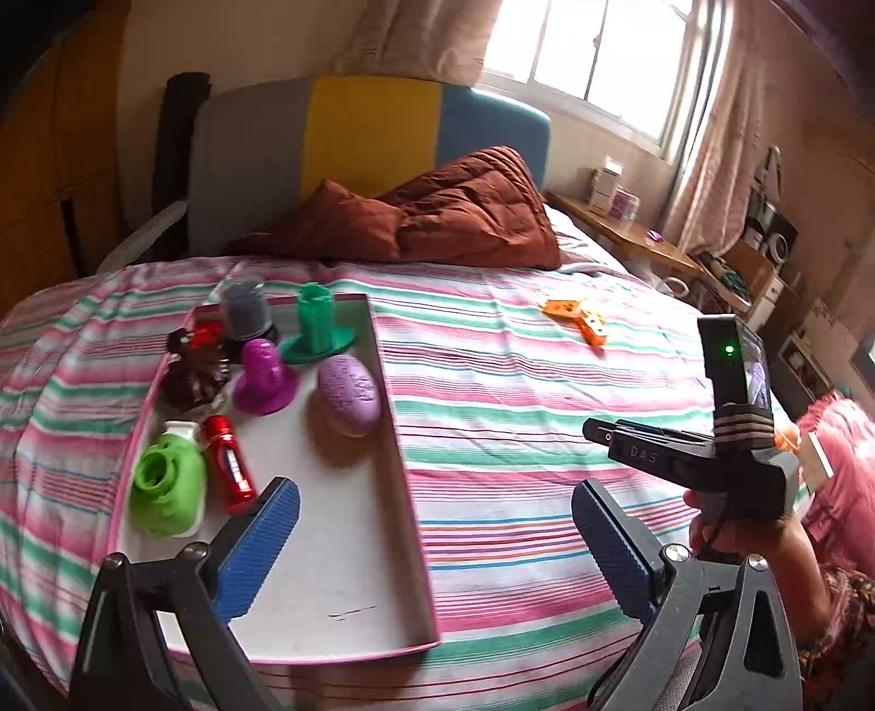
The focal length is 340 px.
The physical width of the purple egg seen at column 344, row 383 comes out to 0.041 m.
Comparing the green holder seen at column 320, row 339 with the red cylinder seen at column 226, row 460, the object at greater depth is the green holder.
In this photo, of the pink-rimmed tray seen at column 348, row 591 and the purple egg seen at column 344, row 383, the more distant one is the purple egg.
